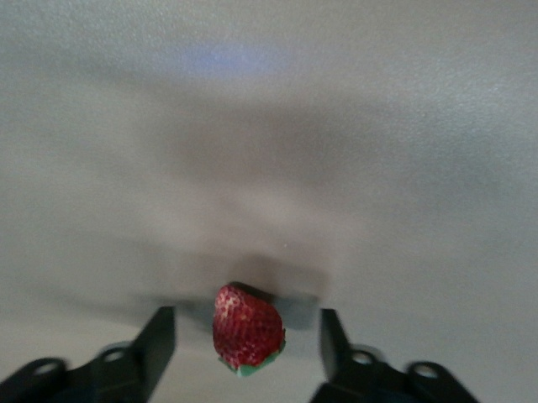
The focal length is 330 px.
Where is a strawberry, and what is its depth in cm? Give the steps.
Location: (249, 331)
Endpoints: (215, 304), (274, 358)
Span in the image = √((274 − 215)² + (358 − 304)²) = 80 px
Physical span ≈ 3.5 cm
Distance = focal length × physical span / span in the image = 330 × 3.5 / 80 = 14.4 cm
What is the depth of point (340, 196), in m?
0.136
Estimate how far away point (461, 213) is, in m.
0.140
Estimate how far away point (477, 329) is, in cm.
16.4
